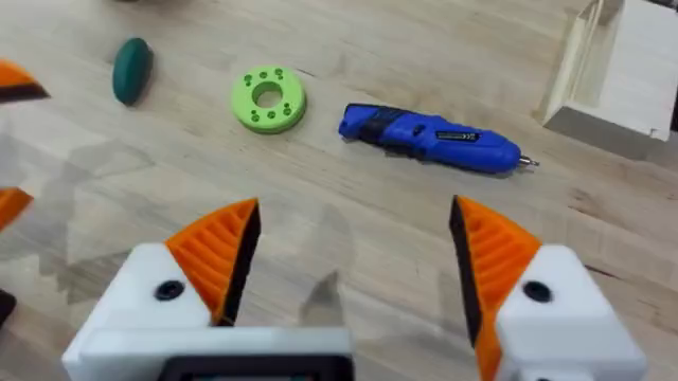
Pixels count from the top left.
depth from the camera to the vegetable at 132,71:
478 millimetres
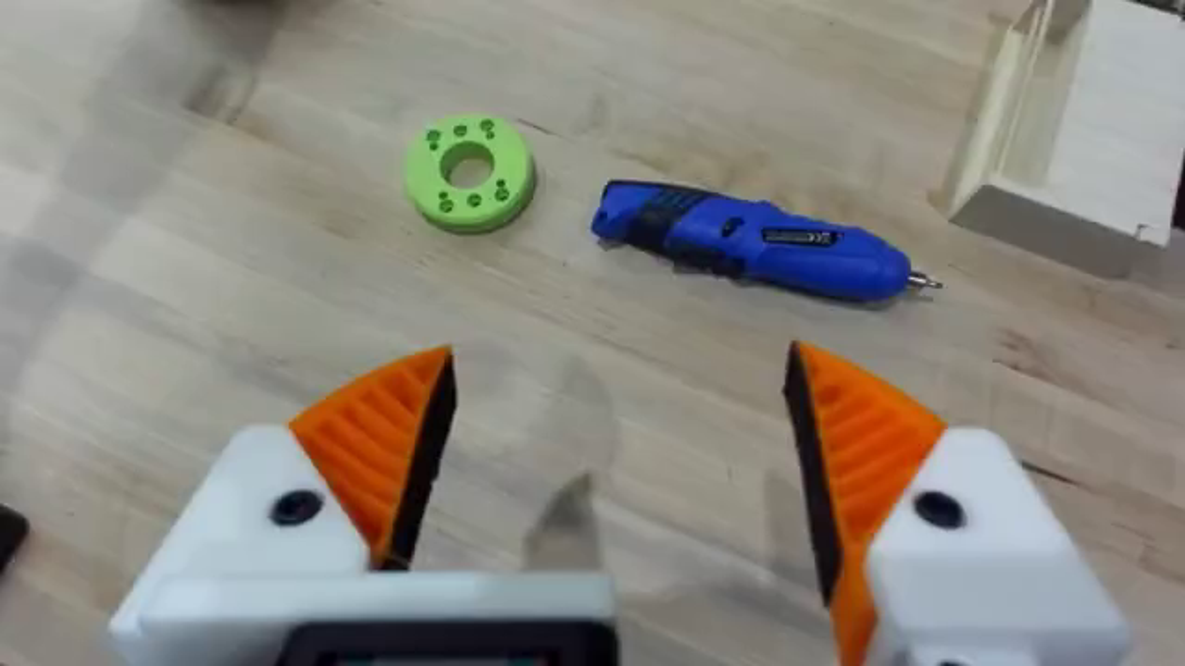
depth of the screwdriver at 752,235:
427 millimetres
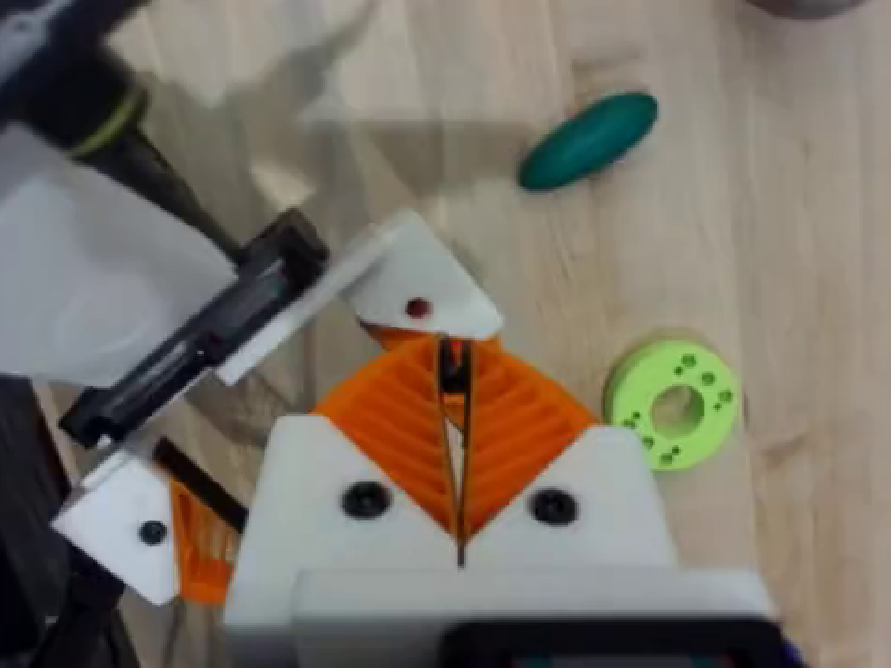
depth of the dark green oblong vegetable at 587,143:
387 millimetres
